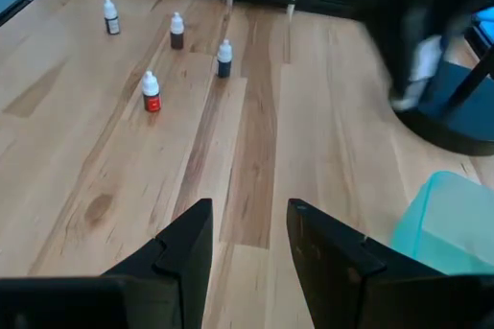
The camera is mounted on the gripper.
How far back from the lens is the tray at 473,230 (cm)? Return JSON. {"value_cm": 26.8}
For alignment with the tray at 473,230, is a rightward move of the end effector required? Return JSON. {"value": true}
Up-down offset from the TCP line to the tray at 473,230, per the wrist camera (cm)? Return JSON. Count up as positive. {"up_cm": -9.8}
